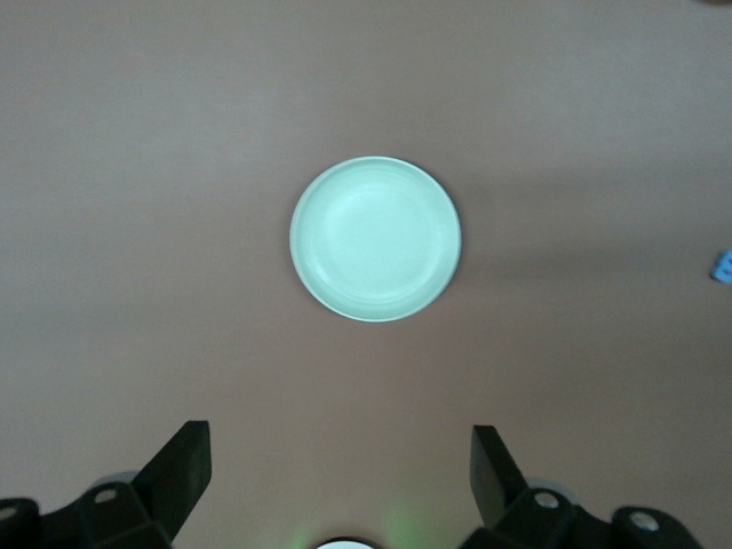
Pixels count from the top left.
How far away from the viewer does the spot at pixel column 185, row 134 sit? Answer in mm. 522 mm.
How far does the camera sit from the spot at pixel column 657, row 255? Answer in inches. 21.8 in.
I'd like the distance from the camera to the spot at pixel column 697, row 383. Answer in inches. 23.8 in.
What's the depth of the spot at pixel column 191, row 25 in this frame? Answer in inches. 19.3 in.
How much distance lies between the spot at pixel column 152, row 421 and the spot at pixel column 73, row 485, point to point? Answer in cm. 17.5 cm.
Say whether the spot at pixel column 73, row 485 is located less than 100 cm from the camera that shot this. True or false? True.
